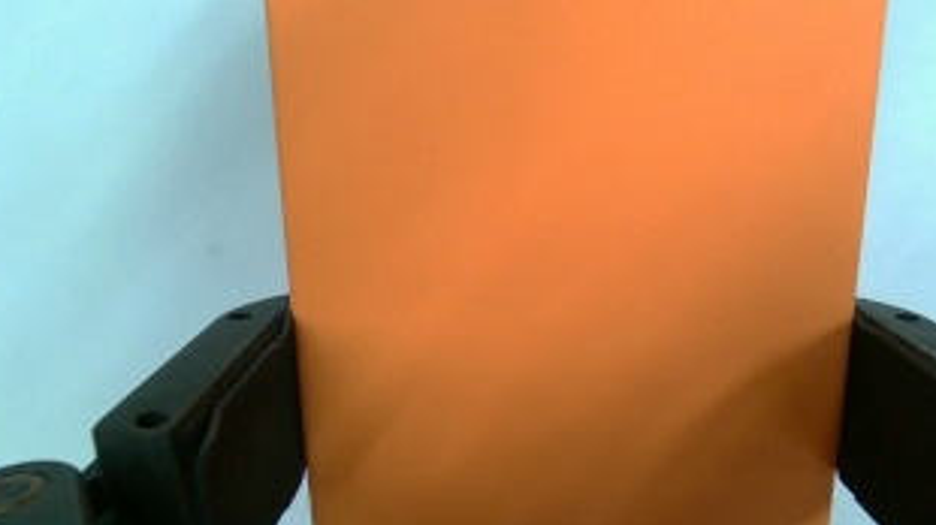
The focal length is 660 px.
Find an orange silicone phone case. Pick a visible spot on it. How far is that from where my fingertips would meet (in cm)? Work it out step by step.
Where the fingertips would meet: pixel (584, 346), depth: about 11.2 cm
Orange silicone phone case: pixel (575, 140), depth: about 7.5 cm
Forward = object depth - fingertip depth = 7.5 - 11.2 = -3.7 cm
Right of the fingertips: about -0.4 cm
Down from the fingertips: about -2.4 cm
Total distance = sqrt(forward^2 + right^2 + down^2) = sqrt((-3.7)^2 + (-0.4)^2 + (-2.4)^2) = 4.4 cm
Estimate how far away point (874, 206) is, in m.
0.15
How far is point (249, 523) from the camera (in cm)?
7.6
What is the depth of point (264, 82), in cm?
14.3
